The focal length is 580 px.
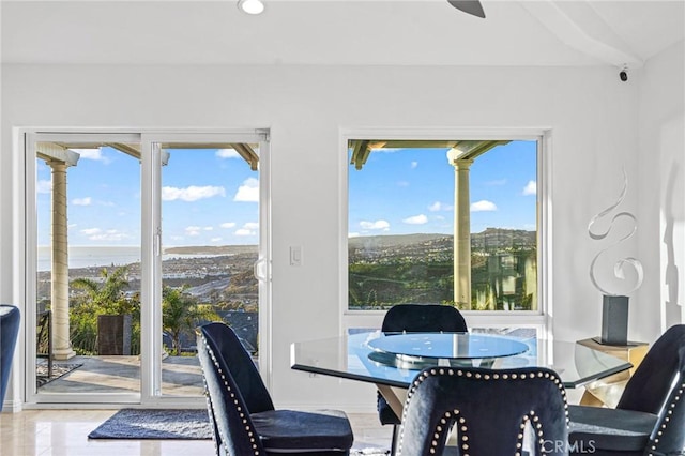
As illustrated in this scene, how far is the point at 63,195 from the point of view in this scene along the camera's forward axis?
4.00 meters

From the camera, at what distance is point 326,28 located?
3477 mm

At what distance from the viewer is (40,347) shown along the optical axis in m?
3.98

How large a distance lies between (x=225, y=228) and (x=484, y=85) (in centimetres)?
197

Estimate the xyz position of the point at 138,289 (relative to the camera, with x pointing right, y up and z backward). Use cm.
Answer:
(-140, -42, -397)

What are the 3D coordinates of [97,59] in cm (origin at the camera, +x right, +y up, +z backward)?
(-157, 108, -372)

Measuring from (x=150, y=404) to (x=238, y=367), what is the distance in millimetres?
1926

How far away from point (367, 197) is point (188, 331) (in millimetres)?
1525

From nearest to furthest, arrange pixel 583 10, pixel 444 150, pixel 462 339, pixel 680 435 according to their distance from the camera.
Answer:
pixel 680 435, pixel 462 339, pixel 583 10, pixel 444 150

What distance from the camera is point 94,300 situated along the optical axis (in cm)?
400

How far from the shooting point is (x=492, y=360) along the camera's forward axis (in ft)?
6.74

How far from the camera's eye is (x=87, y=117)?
376 centimetres

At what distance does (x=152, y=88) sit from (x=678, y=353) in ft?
10.7

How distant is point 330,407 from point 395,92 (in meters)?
2.09

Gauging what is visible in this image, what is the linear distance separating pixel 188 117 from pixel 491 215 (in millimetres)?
2121

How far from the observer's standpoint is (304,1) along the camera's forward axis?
10.9 ft

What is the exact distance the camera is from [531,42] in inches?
140

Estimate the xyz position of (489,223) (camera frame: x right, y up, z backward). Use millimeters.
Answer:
(1003, 33, -3938)

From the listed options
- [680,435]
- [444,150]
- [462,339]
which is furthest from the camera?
[444,150]

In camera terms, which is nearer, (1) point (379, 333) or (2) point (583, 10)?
(1) point (379, 333)

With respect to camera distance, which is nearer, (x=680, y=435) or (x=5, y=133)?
(x=680, y=435)

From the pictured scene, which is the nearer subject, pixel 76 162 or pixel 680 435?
pixel 680 435

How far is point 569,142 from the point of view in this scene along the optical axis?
376 cm
